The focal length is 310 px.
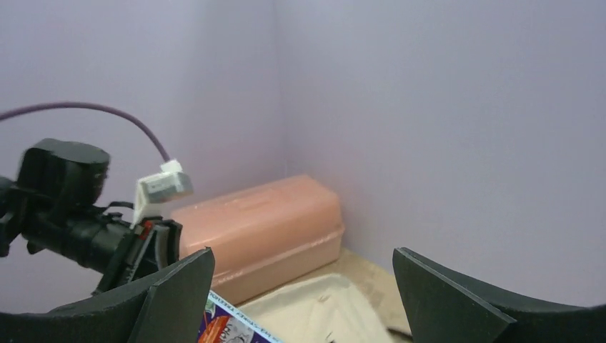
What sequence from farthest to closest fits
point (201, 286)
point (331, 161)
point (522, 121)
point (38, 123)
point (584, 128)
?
point (331, 161) → point (38, 123) → point (522, 121) → point (584, 128) → point (201, 286)

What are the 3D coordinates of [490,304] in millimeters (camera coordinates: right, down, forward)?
(43, 30, 72)

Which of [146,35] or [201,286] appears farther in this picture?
[146,35]

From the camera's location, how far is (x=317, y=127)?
2.899ft

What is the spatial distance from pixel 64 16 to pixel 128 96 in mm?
178

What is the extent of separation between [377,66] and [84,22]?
2.003 ft

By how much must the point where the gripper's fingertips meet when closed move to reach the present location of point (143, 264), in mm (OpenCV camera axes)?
(-171, 57, 176)

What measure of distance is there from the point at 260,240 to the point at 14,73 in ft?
1.863

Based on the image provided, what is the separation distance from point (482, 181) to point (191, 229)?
0.612 metres

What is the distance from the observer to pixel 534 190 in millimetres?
536

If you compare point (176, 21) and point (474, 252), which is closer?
point (474, 252)

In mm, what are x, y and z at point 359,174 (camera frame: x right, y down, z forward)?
(135, -4, 818)

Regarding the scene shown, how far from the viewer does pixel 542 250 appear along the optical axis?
55.3 centimetres

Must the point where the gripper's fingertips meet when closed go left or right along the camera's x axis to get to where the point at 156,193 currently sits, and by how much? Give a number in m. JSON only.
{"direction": "left", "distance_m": 0.161}

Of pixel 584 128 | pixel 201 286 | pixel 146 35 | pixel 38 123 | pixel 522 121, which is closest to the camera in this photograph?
pixel 201 286

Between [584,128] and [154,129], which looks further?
[154,129]

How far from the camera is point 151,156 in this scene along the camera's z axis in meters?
0.765

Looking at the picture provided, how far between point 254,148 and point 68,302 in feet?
1.973

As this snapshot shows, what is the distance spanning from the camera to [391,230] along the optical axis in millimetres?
794

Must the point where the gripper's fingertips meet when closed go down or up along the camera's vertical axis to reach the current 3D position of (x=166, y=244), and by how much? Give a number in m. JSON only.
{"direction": "down", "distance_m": 0.041}

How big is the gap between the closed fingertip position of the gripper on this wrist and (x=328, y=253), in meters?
0.742

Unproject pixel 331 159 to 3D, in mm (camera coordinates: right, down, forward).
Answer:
(64, -45, 882)

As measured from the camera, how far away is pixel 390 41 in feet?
2.126

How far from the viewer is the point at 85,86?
0.639 meters

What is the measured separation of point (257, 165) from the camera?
39.04 inches

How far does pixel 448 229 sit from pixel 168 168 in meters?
0.585

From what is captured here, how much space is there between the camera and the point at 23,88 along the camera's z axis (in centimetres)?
57.7
